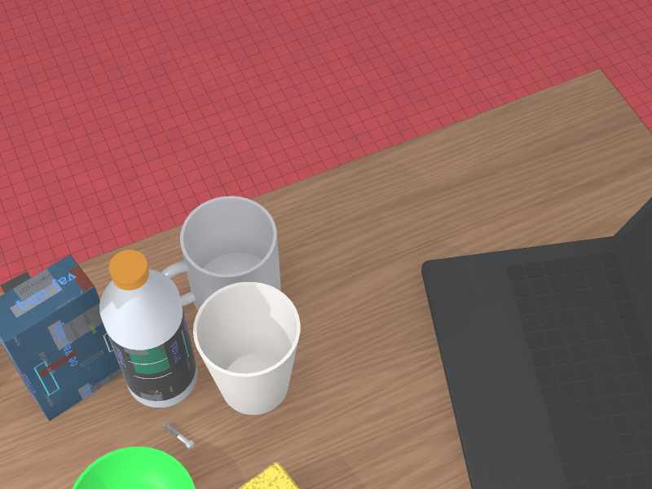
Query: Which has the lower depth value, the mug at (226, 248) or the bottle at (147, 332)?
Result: Going with the bottle.
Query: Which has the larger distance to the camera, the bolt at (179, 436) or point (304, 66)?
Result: Point (304, 66).
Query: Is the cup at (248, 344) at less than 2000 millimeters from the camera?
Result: yep
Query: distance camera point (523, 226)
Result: It's 1091 millimeters away.
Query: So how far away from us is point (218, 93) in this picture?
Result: 2198 millimeters or so.
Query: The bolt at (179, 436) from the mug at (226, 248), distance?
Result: Approximately 200 millimeters.
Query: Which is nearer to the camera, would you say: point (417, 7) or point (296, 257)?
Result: The nearer one is point (296, 257).
